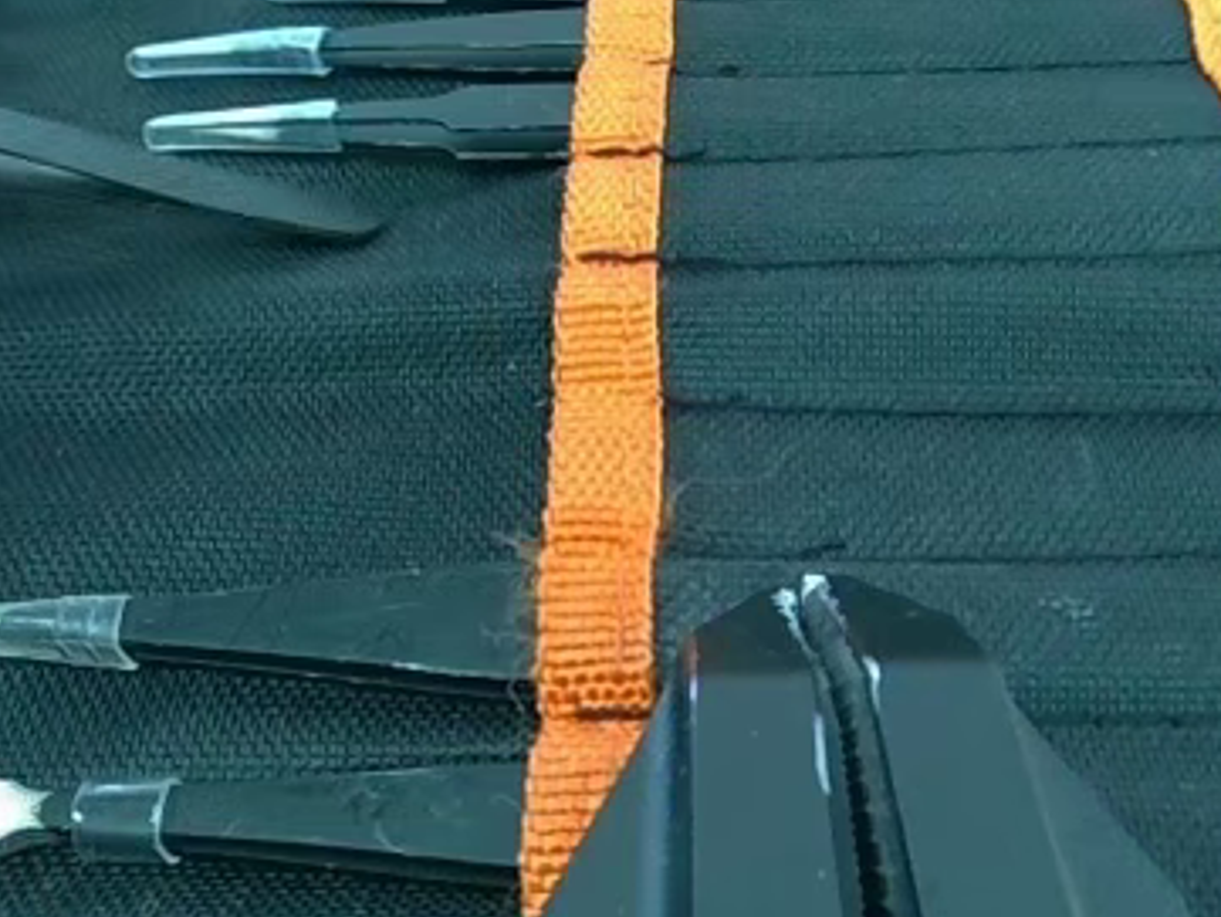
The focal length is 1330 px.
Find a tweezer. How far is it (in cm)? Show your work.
Location: (509, 42)
Edges: (143, 46), (583, 40)
Size in pixels = √((583 - 143)² + (46 - 40)²) = 440 px
Real size ≈ 5.6 cm
Depth = focal length · real size / size in pixels = 1330 · 5.6 / 440 = 16.9 cm
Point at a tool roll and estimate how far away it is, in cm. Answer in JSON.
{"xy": [935, 272], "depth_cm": 13.2}
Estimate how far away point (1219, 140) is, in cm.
14.3
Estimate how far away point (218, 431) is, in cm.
13.4
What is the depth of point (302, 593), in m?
0.12
